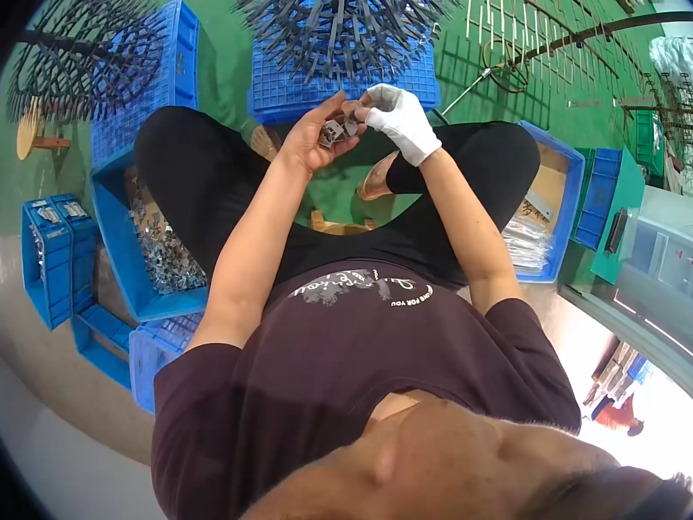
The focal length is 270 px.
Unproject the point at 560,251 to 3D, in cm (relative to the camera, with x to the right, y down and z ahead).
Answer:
(64.3, -2.3, 61.2)

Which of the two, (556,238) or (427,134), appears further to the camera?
(556,238)

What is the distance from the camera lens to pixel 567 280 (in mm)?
1069

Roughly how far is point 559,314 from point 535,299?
0.27 m

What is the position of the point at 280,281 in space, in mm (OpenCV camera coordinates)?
(-100, 32, 390)

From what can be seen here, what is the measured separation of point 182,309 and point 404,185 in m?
0.66

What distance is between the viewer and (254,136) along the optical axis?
65.9cm

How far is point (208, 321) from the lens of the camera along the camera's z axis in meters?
0.28

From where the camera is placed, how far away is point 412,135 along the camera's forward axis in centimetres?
30.6

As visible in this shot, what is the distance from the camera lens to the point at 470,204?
1.094 feet

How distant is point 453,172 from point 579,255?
1219 mm

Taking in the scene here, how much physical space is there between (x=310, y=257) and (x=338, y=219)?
0.40 meters

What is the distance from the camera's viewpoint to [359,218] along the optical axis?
804mm

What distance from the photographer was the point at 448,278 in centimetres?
43.8

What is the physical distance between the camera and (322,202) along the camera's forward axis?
77.6cm

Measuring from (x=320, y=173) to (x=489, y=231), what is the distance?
56.3 centimetres

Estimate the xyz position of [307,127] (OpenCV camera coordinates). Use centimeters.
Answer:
(-5.5, -17.5, 32.1)

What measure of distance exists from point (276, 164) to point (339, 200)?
450 mm

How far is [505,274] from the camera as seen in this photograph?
0.33m
